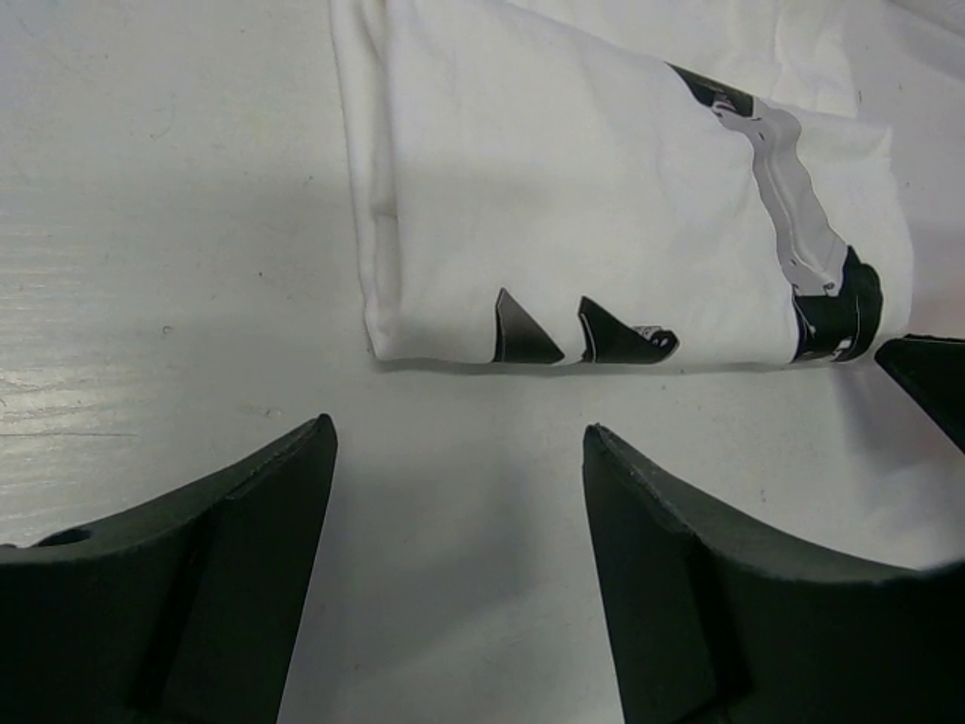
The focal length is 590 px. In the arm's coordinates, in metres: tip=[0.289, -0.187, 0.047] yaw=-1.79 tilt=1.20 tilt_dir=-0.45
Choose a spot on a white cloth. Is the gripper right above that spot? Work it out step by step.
White cloth: pixel (534, 162)
Going straight down, the gripper lands at: (403, 449)
Error right in the picture ≈ 0.024 m
Error up in the picture ≈ 0.087 m
Picture right, in the arm's axes = (cos(yaw), sin(yaw)) = (cos(-1.79), sin(-1.79)) = (-0.217, -0.976)
Picture up, in the arm's axes = (-sin(yaw), cos(yaw)) = (0.976, -0.217)
Move = error right × picture right + error up × picture up = 0.024 × (-0.217, -0.976) + 0.087 × (0.976, -0.217) = (0.080, -0.042) m
Goal = tip + move = (0.289, -0.187) + (0.080, -0.042) = (0.369, -0.229) m
Length of the move = √(0.080² + (-0.042)²) = 0.090 m
Lined up (within 0.02 m)? 0.090 ≥ 0.02, so no
